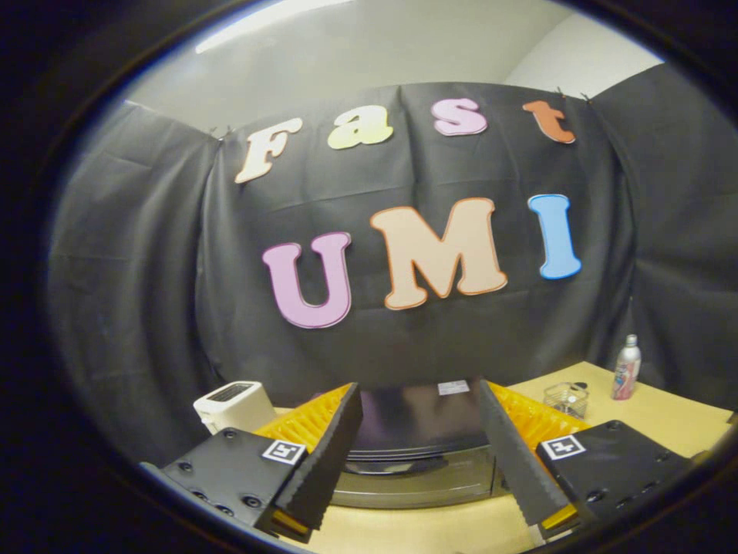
distance the small white appliance located at (234, 404) to the spray bottle located at (625, 368)	91.4 cm
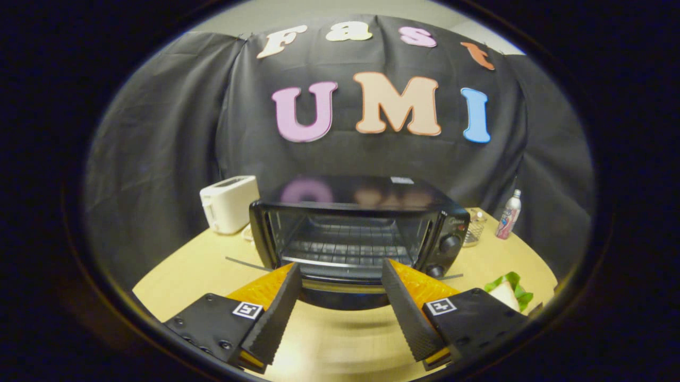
distance point (356, 132) to the white pop-up toaster located at (228, 204)	55.8 cm
